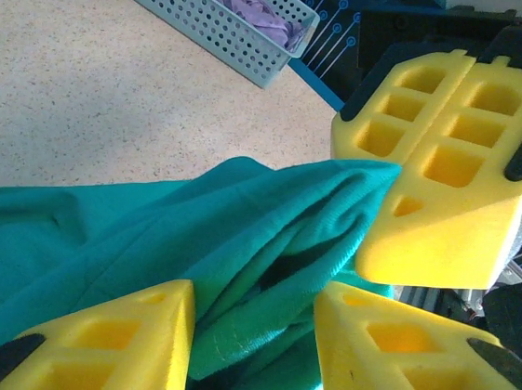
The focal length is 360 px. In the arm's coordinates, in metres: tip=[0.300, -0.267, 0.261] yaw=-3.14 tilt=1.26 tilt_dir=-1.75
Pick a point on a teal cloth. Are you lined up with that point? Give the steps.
Teal cloth: pixel (261, 236)
Going straight down, the gripper lands at: (254, 299)
Offset right in the picture ≈ -0.006 m
Offset up in the picture ≈ 0.009 m
Picture right, in the arm's axes = (cos(yaw), sin(yaw)) = (cos(-3.14), sin(-3.14)) = (-1.000, -0.002)
Picture up, in the arm's axes = (-sin(yaw), cos(yaw)) = (0.002, -1.000)
Move = offset right · picture right + offset up · picture up = -0.006 · (-1.000, -0.002) + 0.009 · (0.002, -1.000) = (0.006, -0.009) m
New position = tip + move = (0.300, -0.267) + (0.006, -0.009) = (0.306, -0.276) m
Distance to move = √(0.006² + (-0.009)²) = 0.011 m
Lined up (within 0.02 m)? 0.011 < 0.02, so yes
